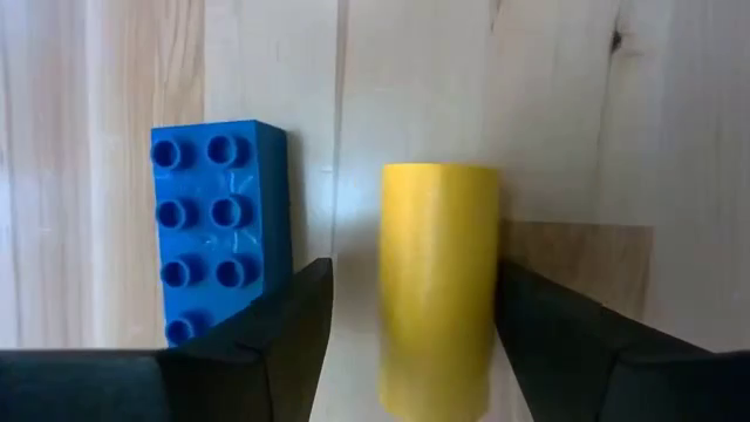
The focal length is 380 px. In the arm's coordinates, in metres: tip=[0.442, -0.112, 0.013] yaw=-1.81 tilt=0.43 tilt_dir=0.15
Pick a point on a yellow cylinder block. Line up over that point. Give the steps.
Yellow cylinder block: at (440, 281)
Spot straight below the gripper: (413, 280)
Error right in the image ≈ 0.008 m
Error up in the image ≈ 0.002 m
Image right, in the arm's axes = (cos(yaw), sin(yaw)) = (cos(-1.81), sin(-1.81)) = (-0.237, -0.972)
Image up, in the arm's axes = (-sin(yaw), cos(yaw)) = (0.972, -0.237)
Move = error right × image right + error up × image up = 0.008 × (-0.237, -0.972) + 0.002 × (0.972, -0.237) = (0.000, -0.008) m
Goal = tip + move = (0.442, -0.112) + (0.000, -0.008) = (0.442, -0.120) m
Distance to move = √(0.000² + (-0.008)²) = 0.008 m
Lined up to begin with (within 0.02 m)? 0.008 < 0.02, so yes
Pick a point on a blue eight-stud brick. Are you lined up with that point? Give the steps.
Blue eight-stud brick: at (217, 229)
Spot straight below the gripper: (413, 280)
Error right in the image ≈ -0.049 m
Error up in the image ≈ 0.015 m
Image right, in the arm's axes = (cos(yaw), sin(yaw)) = (cos(-1.81), sin(-1.81)) = (-0.237, -0.972)
Image up, in the arm's axes = (-sin(yaw), cos(yaw)) = (0.972, -0.237)
Move = error right × image right + error up × image up = -0.049 × (-0.237, -0.972) + 0.015 × (0.972, -0.237) = (0.026, 0.044) m
Goal = tip + move = (0.442, -0.112) + (0.026, 0.044) = (0.468, -0.068) m
Distance to move = √(0.026² + 0.044²) = 0.051 m
Lined up (within 0.02 m)? 0.051 ≥ 0.02, so no
